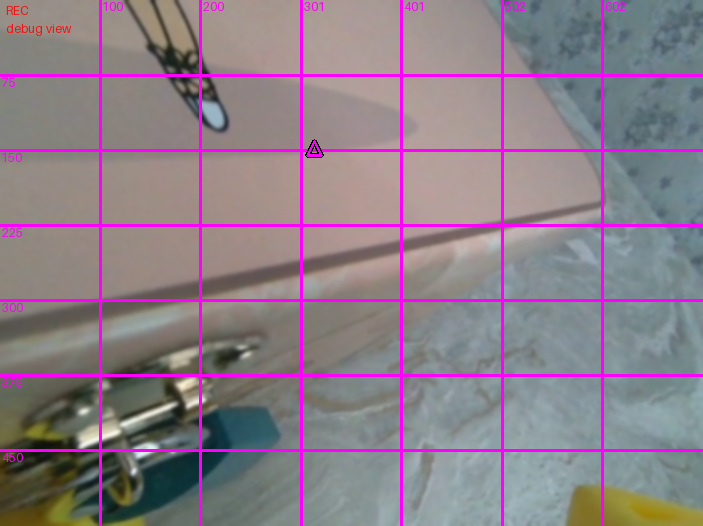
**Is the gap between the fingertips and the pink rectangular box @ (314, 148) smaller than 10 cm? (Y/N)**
Y

